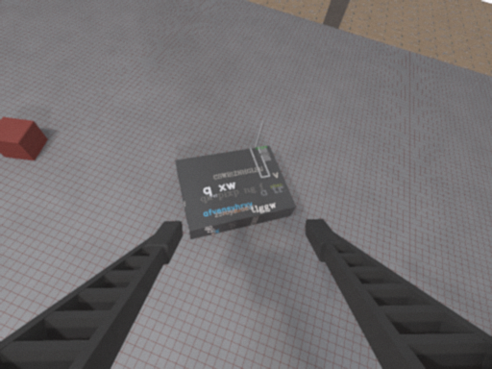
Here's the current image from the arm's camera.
**Question:** tcp to the cube near (x=20, y=138) along the approach axis, how far
No need to be exact.
**Answer:** Roughly 25 centimeters.

**Question:** tcp to the box near (x=233, y=190) along the approach axis, how far
No need to be exact.
**Answer:** Roughly 23 centimeters.

**Question:** tcp to the driver bit near (x=258, y=134) along the approach axis, how far
No need to be exact.
**Answer:** Roughly 36 centimeters.

**Question:** tcp to the point at (x=157, y=143) along the approach axis, how far
No need to be exact.
**Answer:** Roughly 32 centimeters.

**Question:** tcp to the point at (x=71, y=205) along the approach axis, how far
No need to be exact.
**Answer:** Roughly 23 centimeters.

**Question:** tcp to the point at (x=258, y=293) along the approach axis, how far
No need to be exact.
**Answer:** Roughly 16 centimeters.

